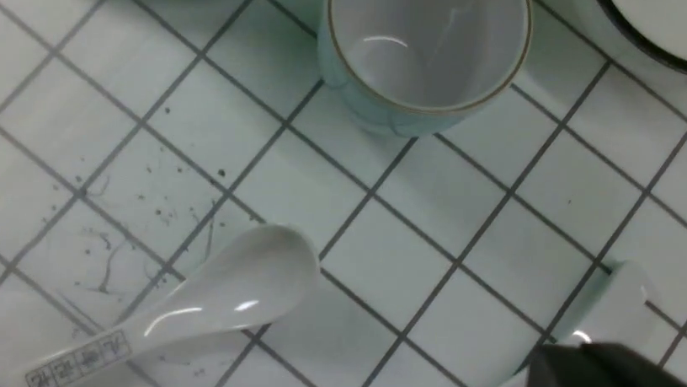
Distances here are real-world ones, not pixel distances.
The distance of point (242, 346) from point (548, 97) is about 17.8 cm.
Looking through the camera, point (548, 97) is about 35.7 cm away.
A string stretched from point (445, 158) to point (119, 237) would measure 14.7 cm.
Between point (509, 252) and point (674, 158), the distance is 9.1 cm.
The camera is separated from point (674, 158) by 36.1 cm.
